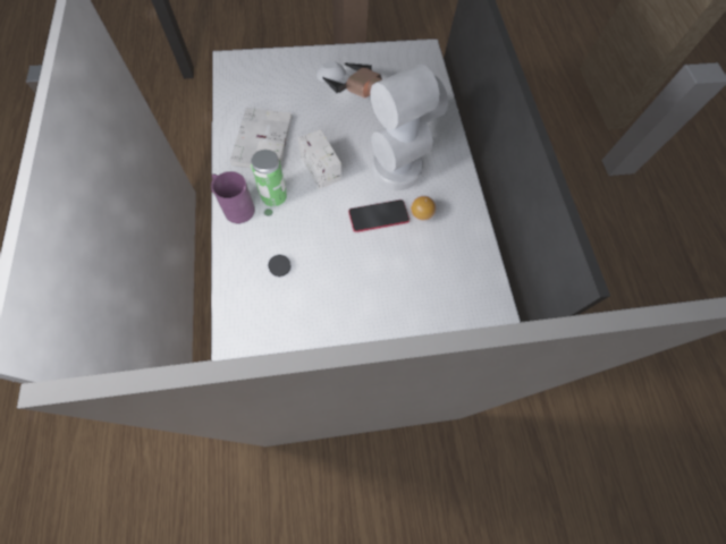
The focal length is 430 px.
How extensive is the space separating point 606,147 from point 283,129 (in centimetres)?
178.2

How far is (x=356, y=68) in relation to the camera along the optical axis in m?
1.173

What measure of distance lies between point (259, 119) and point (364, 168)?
1.066 feet

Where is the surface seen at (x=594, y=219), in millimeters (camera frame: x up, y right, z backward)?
(246, 1083, -1993)

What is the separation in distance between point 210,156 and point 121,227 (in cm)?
96.1

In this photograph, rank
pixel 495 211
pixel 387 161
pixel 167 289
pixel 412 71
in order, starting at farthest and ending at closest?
pixel 167 289
pixel 495 211
pixel 387 161
pixel 412 71

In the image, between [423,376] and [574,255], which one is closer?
[423,376]

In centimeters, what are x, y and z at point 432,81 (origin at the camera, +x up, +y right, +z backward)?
(40.7, 14.8, -90.8)

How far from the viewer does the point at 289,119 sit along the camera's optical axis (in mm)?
1186

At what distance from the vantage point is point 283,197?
1074 mm

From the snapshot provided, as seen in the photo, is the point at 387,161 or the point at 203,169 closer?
the point at 387,161

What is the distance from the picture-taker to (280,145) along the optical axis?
45.19 inches

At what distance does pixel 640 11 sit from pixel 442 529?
2323mm

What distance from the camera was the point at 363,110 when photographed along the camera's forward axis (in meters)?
1.238

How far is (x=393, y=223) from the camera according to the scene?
42.55 inches

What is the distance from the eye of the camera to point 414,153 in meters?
1.032

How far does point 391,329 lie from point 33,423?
1429 mm

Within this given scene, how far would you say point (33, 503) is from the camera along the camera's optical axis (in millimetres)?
1434

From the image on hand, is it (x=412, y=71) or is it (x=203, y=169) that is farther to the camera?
(x=203, y=169)

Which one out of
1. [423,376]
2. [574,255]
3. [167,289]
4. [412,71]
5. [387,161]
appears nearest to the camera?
[423,376]

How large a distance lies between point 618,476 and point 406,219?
4.225 ft

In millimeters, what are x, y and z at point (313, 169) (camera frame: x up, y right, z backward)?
(259, -125, -1078)

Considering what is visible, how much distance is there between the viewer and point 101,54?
3.819 feet
